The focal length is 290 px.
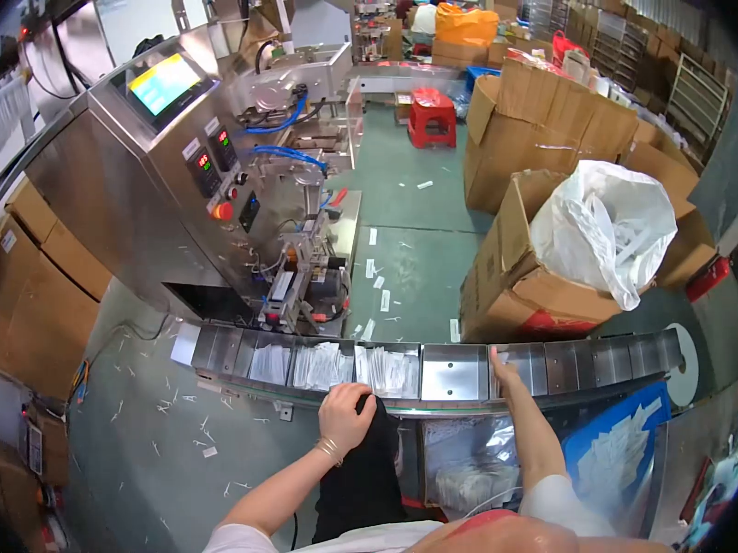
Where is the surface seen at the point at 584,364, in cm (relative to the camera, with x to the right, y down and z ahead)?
(61.4, 25.5, 60.8)

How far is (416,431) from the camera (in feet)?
2.44

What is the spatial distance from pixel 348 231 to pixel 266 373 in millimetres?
643

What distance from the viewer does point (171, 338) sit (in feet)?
3.24

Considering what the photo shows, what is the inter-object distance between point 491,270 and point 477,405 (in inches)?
14.40

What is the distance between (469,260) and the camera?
1.20 m

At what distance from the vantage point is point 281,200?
2.836 feet

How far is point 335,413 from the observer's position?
1.341 ft

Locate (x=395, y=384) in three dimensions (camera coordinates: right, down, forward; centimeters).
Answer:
(6.0, 24.1, 60.1)

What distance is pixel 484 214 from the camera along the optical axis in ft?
4.39

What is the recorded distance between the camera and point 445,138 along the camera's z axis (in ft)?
5.30

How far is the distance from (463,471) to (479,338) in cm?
42.1

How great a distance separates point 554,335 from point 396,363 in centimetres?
46.4

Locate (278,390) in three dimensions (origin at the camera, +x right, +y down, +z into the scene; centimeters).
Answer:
(-23.5, 30.0, 67.4)

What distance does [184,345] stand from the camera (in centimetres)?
67.9

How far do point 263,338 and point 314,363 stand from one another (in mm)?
212

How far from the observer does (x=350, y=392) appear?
1.452 feet

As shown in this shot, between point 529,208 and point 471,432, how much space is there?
690 mm
